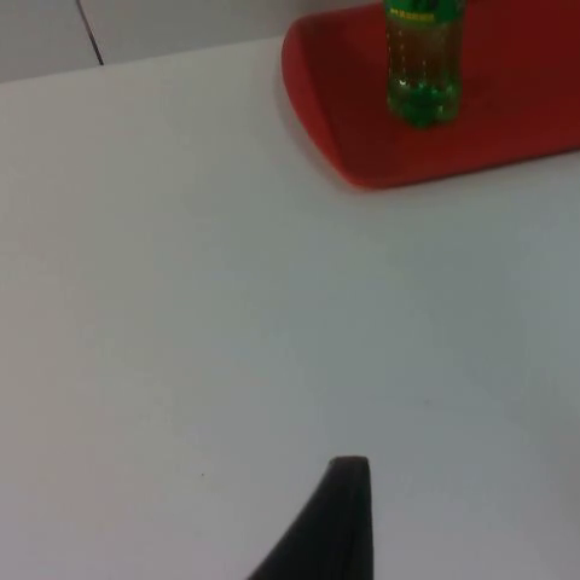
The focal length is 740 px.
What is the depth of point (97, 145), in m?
0.625
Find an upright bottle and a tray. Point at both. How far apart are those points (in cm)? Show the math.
Upright bottle: pixel (422, 67), depth ≈ 58.5 cm
Tray: pixel (567, 102), depth ≈ 64.1 cm
Difference in the image plane ≈ 12.8 cm
Depth difference = 64.1 - 58.5 = 5.6 cm
Distance = sqrt(difference in the image plane^2 + depth difference^2) = sqrt(12.8^2 + 5.6^2) = 14.0 cm
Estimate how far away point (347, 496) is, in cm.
10.0
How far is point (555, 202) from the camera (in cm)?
56.9
